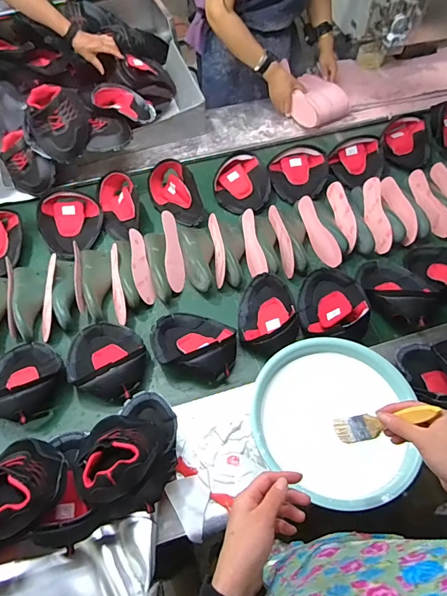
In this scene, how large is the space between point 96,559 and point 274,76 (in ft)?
4.514

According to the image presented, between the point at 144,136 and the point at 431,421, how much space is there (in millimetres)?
1133

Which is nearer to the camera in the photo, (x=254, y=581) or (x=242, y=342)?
(x=254, y=581)

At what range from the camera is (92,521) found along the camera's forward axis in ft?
2.250

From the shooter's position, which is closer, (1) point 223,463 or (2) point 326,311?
(1) point 223,463

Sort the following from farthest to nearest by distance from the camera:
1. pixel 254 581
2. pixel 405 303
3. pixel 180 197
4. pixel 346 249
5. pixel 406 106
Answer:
pixel 406 106
pixel 180 197
pixel 346 249
pixel 405 303
pixel 254 581

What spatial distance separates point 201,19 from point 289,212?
72.8 cm

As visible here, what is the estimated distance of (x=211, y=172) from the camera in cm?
117.0

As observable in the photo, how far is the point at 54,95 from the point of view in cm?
105.8

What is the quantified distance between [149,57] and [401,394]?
1357 mm

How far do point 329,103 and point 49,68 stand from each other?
3.160ft

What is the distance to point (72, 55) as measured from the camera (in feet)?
4.155

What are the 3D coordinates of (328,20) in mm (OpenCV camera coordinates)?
(373, -984, 1378)

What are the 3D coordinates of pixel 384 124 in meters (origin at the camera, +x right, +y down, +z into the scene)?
(0.519, -0.560, 1.251)

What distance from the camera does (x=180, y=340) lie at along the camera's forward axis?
3.007 ft

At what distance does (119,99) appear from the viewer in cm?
122.1

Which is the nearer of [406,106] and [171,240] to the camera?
[171,240]

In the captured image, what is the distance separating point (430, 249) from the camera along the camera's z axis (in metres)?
1.074

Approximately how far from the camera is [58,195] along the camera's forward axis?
1.123 metres

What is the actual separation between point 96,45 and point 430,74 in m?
1.194

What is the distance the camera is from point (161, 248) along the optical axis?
3.305 ft

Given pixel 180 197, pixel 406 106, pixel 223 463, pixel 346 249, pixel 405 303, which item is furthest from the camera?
pixel 406 106

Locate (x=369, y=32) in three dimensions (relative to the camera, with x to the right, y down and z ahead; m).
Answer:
(0.531, -0.969, 1.416)
